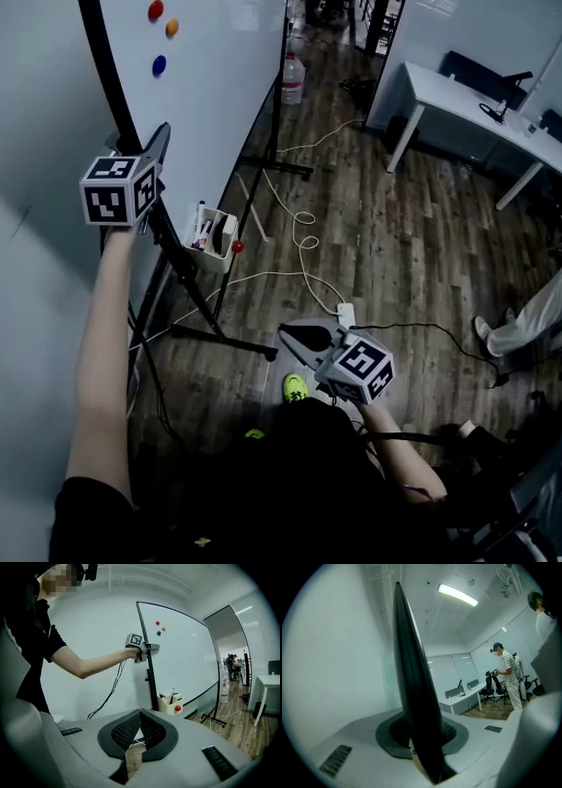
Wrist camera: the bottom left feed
Give the depth of the point at (110, 700) relative to the camera. [inches]
Maybe 29.2 inches.
Give the depth of the frame post at pixel (148, 649) relative to the camera. [inches]
Maybe 14.0 inches.
Give the depth of the point at (185, 709) relative to the camera. [inches]
Maybe 40.3 inches.
Give the depth of the point at (81, 700) relative to the camera. [inches]
Maybe 25.8 inches.
Give the depth of the point at (113, 632) relative to the camera. [inches]
Maybe 30.2 inches.
Give the depth of the point at (182, 664) relative to the camera. [inches]
Maybe 17.6 inches.
From the camera's point of view, how much farther is the point at (124, 664) than the point at (151, 655)? [inches]
Depth difference is 16.2 inches.
